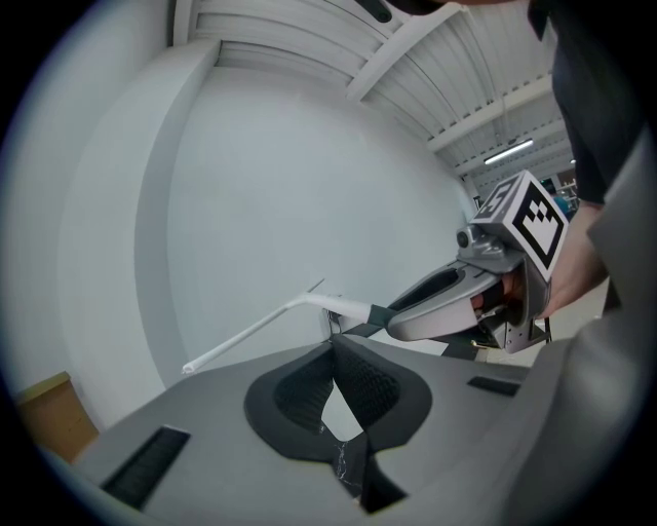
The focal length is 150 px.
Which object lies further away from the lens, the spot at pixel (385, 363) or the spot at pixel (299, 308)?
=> The spot at pixel (299, 308)
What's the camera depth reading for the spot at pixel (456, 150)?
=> 248.0 cm
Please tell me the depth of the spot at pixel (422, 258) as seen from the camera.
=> 113.3 cm
